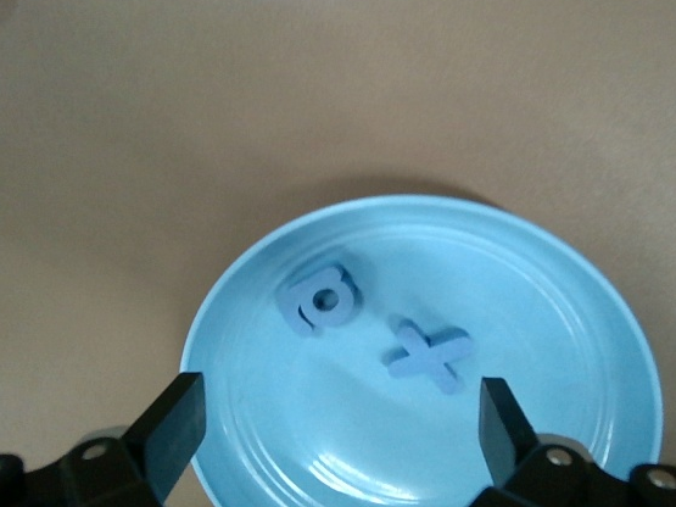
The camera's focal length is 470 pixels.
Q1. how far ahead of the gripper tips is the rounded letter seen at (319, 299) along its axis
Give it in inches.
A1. Around 1.7 in to go.

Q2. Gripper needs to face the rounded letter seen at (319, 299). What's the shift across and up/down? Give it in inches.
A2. Approximately 0.5 in left and 1.0 in up.

